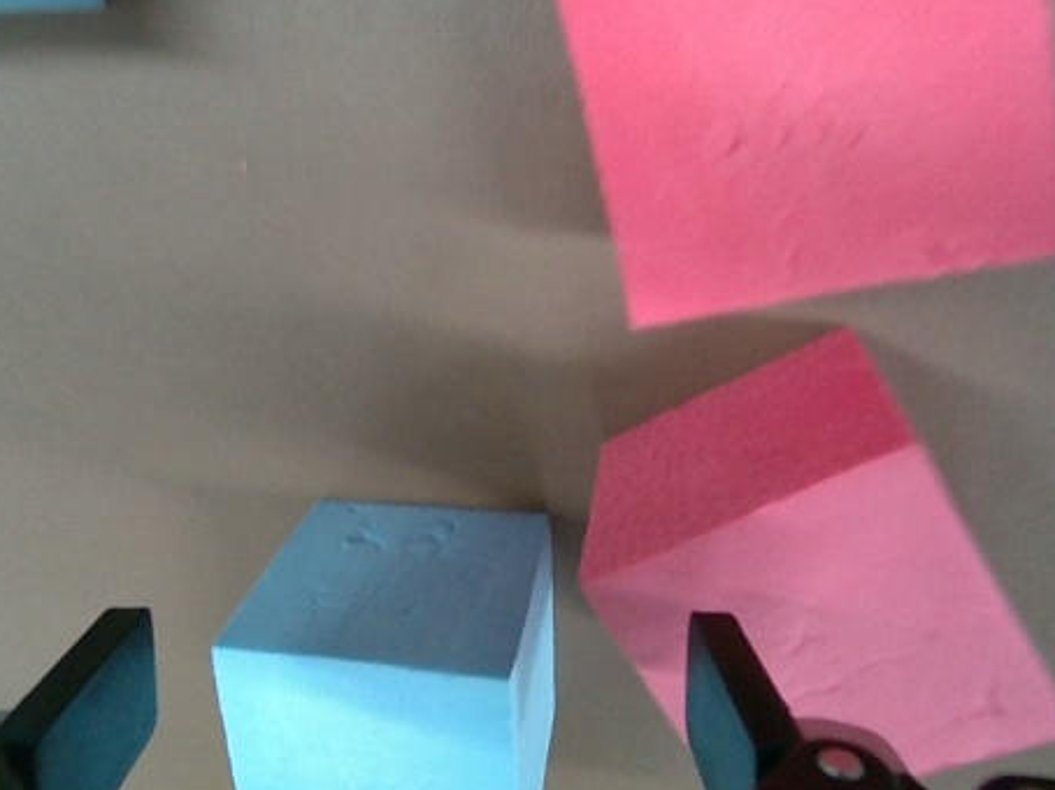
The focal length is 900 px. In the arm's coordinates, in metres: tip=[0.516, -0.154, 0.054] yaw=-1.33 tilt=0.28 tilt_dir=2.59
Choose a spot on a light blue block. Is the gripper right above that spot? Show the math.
Light blue block: pixel (389, 686)
Going straight down, the gripper lands at: (466, 549)
Error right in the image ≈ -0.008 m
Error up in the image ≈ -0.010 m
Image right, in the arm's axes = (cos(yaw), sin(yaw)) = (cos(-1.33), sin(-1.33)) = (0.238, -0.971)
Image up, in the arm's axes = (-sin(yaw), cos(yaw)) = (0.971, 0.238)
Move = error right × image right + error up × image up = -0.008 × (0.238, -0.971) + (-0.010) × (0.971, 0.238) = (-0.012, 0.005) m
New position = tip + move = (0.516, -0.154) + (-0.012, 0.005) = (0.504, -0.149) m
Distance to move = √((-0.012)² + 0.005²) = 0.013 m
Lined up (within 0.02 m)? 0.013 < 0.02, so yes
